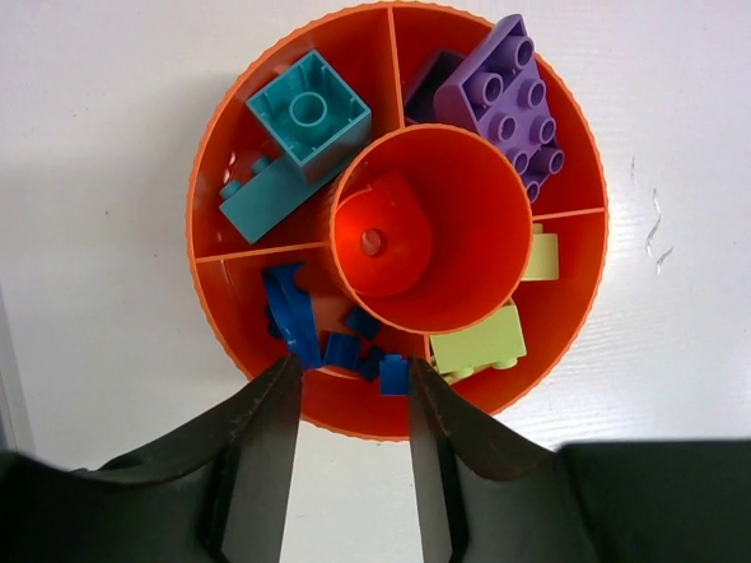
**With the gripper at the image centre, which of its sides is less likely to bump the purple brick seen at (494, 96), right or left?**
left

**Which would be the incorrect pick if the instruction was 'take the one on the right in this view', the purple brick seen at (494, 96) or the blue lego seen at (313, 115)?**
the blue lego

